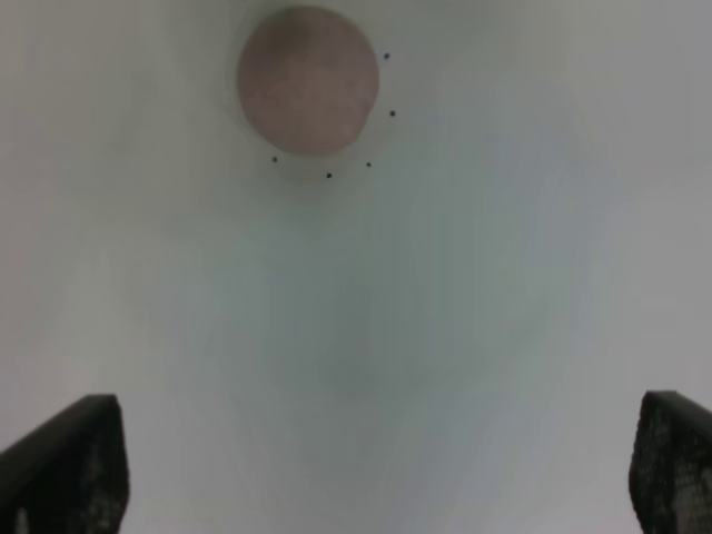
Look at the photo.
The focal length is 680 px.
20 centimetres — is pixel column 626, row 438 closer than that to the camera?
(A) Yes (B) No
B
please estimate depth for pixel column 365, row 256
(A) 60.3 centimetres (B) 34.4 centimetres
B
Let me know the depth of pixel column 170, row 38.
(A) 36.9 centimetres (B) 78.4 centimetres
A
What distance is pixel column 570, row 518 from the camera at?
(A) 8.6 centimetres (B) 20.6 centimetres (C) 32.0 centimetres (D) 13.3 centimetres
C
Tell me how far into the scene pixel column 139, row 299 sits, measured from the camera.
(A) 61.3 centimetres (B) 33.7 centimetres
B
Tell me the distance from the camera to pixel column 391, row 284.
(A) 34.1 centimetres (B) 60.6 centimetres
A
How far into the scene is pixel column 417, row 253, counting from the camera?
(A) 17.3 centimetres (B) 4.3 centimetres (C) 34.4 centimetres (D) 8.7 centimetres
C
